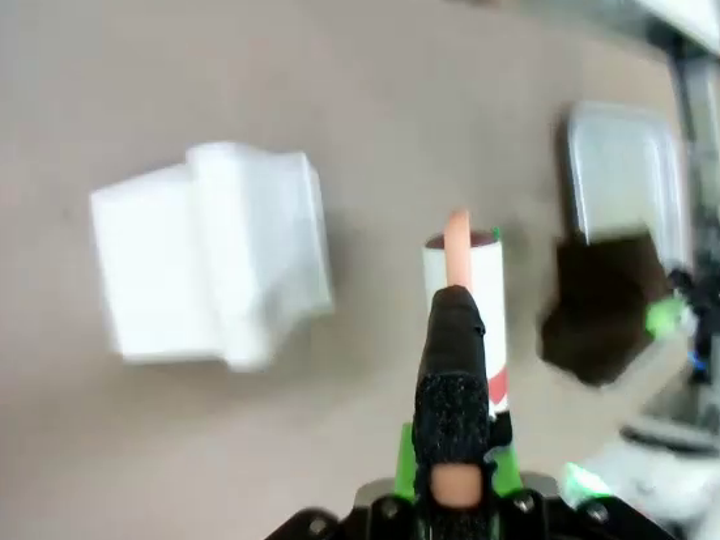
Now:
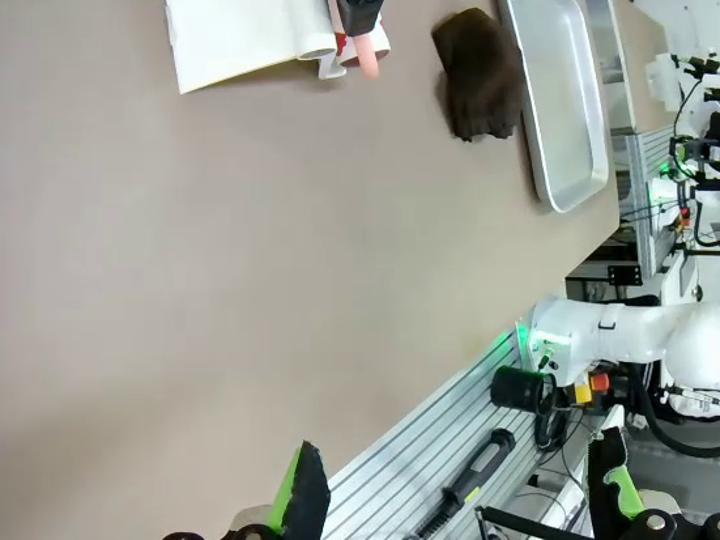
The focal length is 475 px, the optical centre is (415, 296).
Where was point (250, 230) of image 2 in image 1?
[212, 488]
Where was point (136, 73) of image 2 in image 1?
[73, 338]
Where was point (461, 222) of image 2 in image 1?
hidden
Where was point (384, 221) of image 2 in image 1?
[375, 456]
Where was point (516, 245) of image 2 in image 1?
[547, 437]
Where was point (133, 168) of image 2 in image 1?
[82, 438]
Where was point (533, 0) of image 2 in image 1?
[608, 131]
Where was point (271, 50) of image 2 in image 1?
[203, 339]
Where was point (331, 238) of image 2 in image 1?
[307, 484]
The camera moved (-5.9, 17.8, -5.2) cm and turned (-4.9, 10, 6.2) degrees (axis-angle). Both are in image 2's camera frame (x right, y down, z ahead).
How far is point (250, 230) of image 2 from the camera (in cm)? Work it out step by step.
Same point in image 1: (212, 488)
Lens distortion: too large to triangulate
Estimated depth: about 33.3 cm
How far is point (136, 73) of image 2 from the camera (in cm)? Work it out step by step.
Same point in image 1: (73, 338)
Lens distortion: too large to triangulate
Estimated depth: about 25.1 cm
